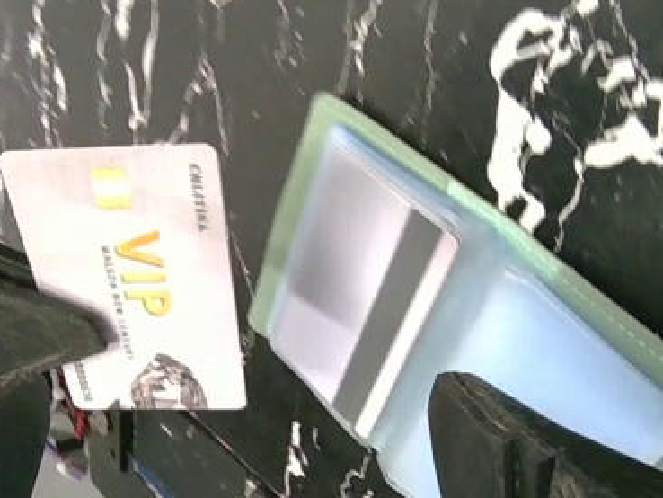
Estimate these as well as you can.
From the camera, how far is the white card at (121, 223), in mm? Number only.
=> 177
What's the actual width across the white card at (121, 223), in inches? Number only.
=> 2.0
